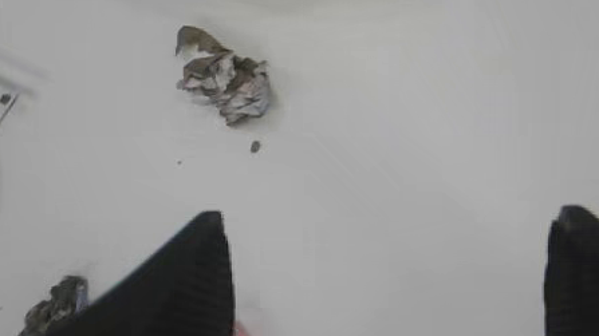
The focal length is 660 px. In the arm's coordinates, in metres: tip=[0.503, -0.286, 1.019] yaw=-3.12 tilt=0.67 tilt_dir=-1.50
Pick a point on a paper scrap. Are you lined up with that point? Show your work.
Paper scrap: at (224, 80)
Spot straight below the gripper: (395, 243)
Offset right in the picture ≈ -0.094 m
Offset up in the picture ≈ 0.089 m
Picture right, in the arm's axes = (cos(yaw), sin(yaw)) = (cos(-3.12), sin(-3.12)) = (-1.000, -0.022)
Picture up, in the arm's axes = (-sin(yaw), cos(yaw)) = (0.022, -1.000)
Move = offset right × picture right + offset up × picture up = -0.094 × (-1.000, -0.022) + 0.089 × (0.022, -1.000) = (0.096, -0.087) m
New position = tip + move = (0.503, -0.286) + (0.096, -0.087) = (0.599, -0.373) m
Distance to move = √(0.096² + (-0.087)²) = 0.130 m
Lined up (within 0.02 m)? 0.130 ≥ 0.02, so no
